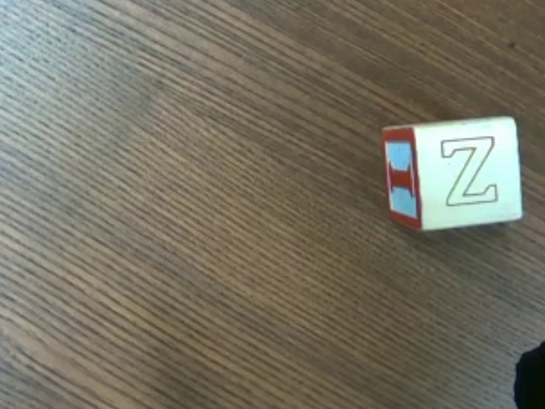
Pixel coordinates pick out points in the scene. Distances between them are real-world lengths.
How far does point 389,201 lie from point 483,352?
0.064m

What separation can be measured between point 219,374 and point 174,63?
0.102 meters

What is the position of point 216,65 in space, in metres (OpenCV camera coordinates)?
(-0.018, -0.045, 0.184)

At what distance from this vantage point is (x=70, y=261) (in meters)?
0.185

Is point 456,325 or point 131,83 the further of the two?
point 456,325

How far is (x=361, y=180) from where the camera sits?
0.635ft

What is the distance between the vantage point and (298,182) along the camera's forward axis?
0.627ft

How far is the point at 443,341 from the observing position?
0.665 feet

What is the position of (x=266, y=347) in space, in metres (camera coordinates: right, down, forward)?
(-0.002, 0.047, 0.195)

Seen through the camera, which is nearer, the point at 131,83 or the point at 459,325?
the point at 131,83

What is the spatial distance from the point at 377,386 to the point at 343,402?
0.013m

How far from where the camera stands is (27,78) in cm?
17.7

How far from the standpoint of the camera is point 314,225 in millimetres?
193

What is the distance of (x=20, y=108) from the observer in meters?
0.178

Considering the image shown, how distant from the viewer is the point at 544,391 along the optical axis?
0.312 feet

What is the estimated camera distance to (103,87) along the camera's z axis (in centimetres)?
18.0

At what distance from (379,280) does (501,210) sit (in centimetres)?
4.8

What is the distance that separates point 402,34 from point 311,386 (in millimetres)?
120

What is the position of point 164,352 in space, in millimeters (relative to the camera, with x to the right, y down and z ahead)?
(-35, 48, 191)

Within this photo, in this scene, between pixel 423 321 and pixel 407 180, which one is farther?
pixel 423 321

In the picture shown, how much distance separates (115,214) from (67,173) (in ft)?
0.066
